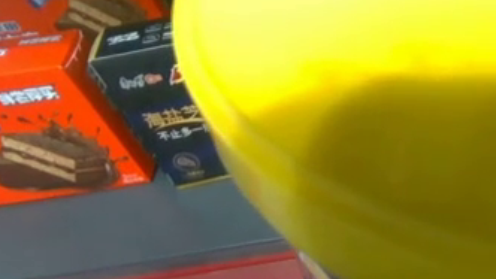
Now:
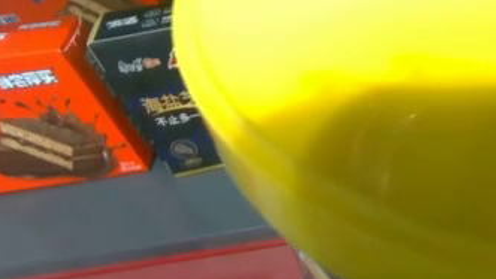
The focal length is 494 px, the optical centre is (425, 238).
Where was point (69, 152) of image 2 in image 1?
[71, 165]
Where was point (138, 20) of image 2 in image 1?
[139, 36]
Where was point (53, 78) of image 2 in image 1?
[54, 94]
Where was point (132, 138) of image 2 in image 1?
[134, 150]
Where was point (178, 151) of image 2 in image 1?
[180, 163]
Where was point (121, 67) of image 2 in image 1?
[123, 84]
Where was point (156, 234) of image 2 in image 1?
[159, 248]
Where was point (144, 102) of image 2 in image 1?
[146, 117]
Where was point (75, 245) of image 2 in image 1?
[79, 259]
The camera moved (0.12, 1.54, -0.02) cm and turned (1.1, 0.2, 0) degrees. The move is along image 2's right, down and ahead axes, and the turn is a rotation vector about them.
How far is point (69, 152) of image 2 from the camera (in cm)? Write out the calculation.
Match in image 1: (71, 165)
Lens distortion: small
Without the rotation = (71, 165) rotated by (-1.1, -0.2, 0) degrees = (69, 174)
Shift in y = 174 - 152 = 22 px
Pixels from centre = 174 - 238 = -64 px
Depth = (focal length · move down - pixels from centre · move ahead) / shift = (494 · 1.54 - (-64) · (-0.02)) / 22 = (760.76 - 1.28) / 22 = 759.48 / 22 = 34.5 cm
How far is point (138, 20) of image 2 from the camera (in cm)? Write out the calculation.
Match in image 1: (139, 36)
Lens distortion: small
Without the rotation = (139, 36) rotated by (-1.1, -0.2, 0) degrees = (139, 47)
Shift in y = 47 - 20 = 27 px
Pixels from centre = 47 - 238 = -191 px
Depth = (focal length · move down - pixels from centre · move ahead) / shift = (494 · 1.54 - (-191) · (-0.02)) / 27 = (760.76 - 3.82) / 27 = 756.94 / 27 = 28.0 cm
